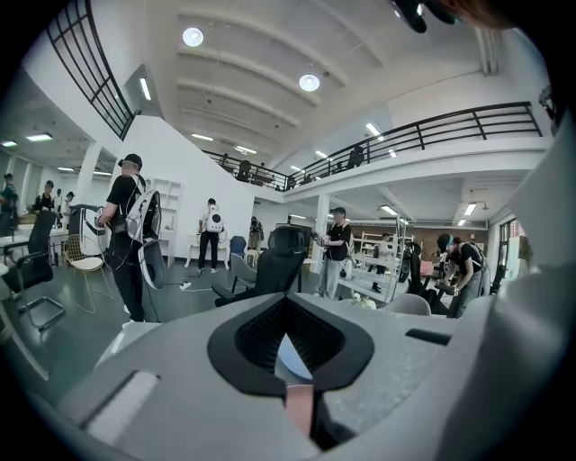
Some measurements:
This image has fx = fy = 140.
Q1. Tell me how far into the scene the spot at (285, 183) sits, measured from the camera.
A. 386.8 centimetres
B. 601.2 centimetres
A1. B. 601.2 centimetres

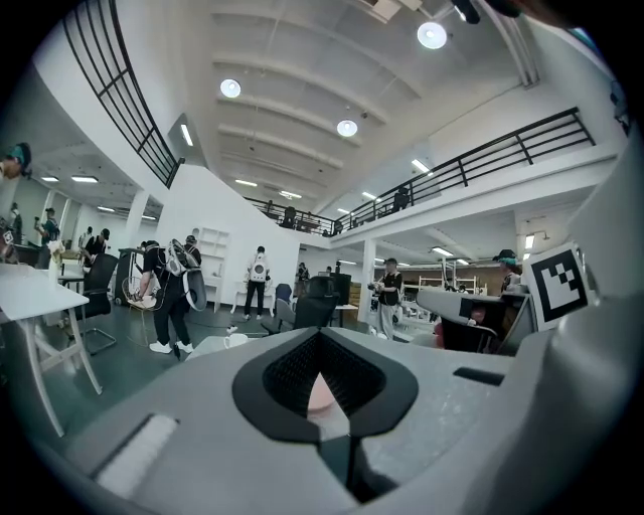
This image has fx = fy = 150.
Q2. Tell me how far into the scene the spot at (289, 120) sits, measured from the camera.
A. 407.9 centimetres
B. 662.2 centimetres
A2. A. 407.9 centimetres

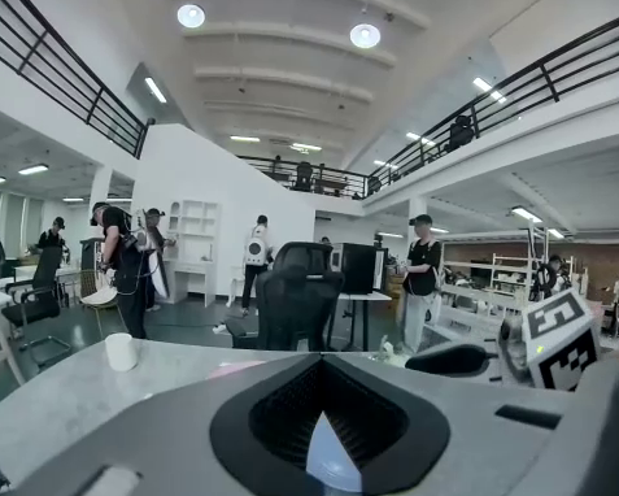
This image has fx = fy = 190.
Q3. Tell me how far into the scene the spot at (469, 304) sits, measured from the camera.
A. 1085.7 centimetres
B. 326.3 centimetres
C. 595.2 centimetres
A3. B. 326.3 centimetres

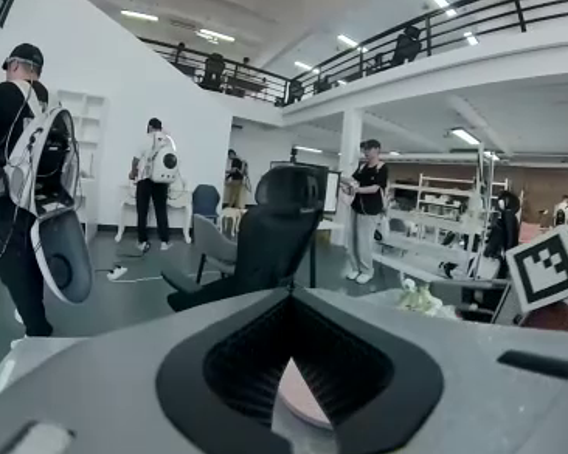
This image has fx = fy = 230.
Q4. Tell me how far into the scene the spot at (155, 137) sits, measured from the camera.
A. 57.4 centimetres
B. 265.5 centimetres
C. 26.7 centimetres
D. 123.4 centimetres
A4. B. 265.5 centimetres

